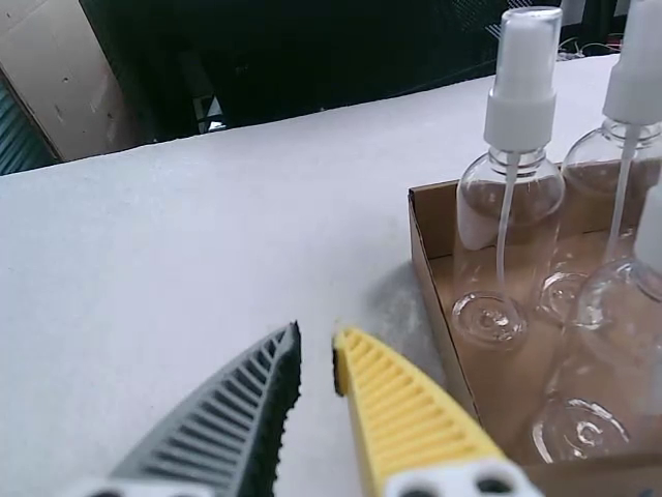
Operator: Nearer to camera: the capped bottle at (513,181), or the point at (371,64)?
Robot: the capped bottle at (513,181)
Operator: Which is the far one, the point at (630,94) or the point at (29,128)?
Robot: the point at (29,128)
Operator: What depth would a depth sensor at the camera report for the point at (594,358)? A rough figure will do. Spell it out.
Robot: eight inches
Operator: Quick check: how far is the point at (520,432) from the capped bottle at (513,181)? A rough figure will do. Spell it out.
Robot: five inches
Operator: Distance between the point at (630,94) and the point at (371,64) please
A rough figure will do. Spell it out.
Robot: twenty-two inches
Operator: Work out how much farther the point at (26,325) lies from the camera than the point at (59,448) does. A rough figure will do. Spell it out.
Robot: three inches
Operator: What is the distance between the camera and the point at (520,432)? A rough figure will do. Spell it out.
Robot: ten inches
